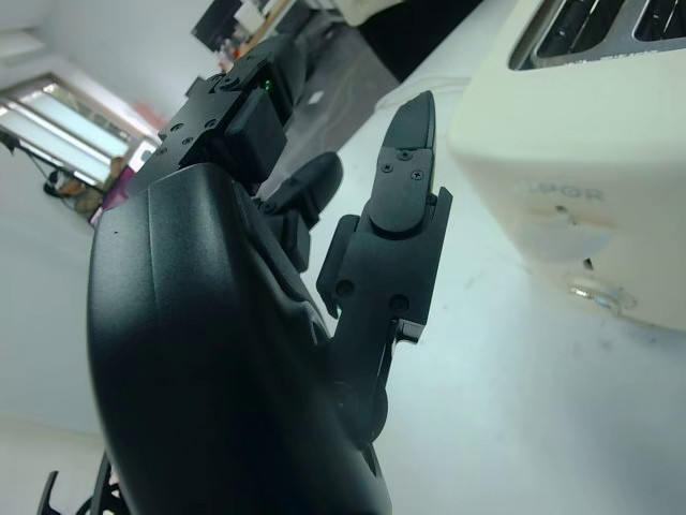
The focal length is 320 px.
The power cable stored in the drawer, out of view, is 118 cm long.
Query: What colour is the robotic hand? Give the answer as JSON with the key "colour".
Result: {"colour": "black"}
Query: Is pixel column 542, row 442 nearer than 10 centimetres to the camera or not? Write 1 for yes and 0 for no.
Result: 0
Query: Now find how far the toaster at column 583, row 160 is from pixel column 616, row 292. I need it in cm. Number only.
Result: 9.5
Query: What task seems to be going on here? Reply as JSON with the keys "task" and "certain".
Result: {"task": "a robotic hand seems to be working near or reaching around a kitchen appliance", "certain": false}
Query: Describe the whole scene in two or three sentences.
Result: A black robotic hand with jointed fingers reaches over a white surface, close to a cream-white toaster at the right. The view is tilted, and behind the hand there is a room with pale walls, a bright window and some clutter that is hard to make out.
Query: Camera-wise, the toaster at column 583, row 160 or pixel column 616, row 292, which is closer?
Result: toaster at column 583, row 160
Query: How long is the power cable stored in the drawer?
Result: 118 cm
